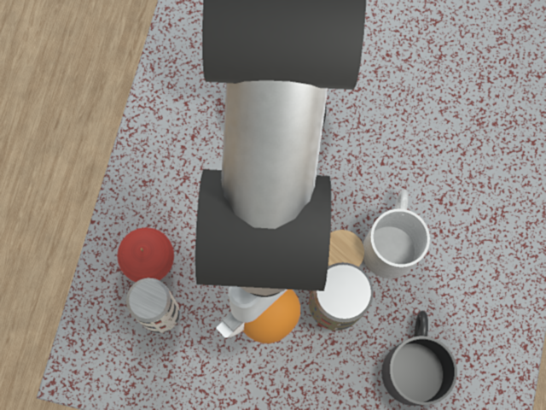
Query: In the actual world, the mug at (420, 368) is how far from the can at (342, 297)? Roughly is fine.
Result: Just about 0.17m.
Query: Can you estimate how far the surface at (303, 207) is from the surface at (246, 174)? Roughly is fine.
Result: They're about 0.06m apart.
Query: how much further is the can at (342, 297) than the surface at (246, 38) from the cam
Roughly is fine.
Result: Approximately 0.43m.
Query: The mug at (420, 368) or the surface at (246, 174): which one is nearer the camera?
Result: The surface at (246, 174), it seems.
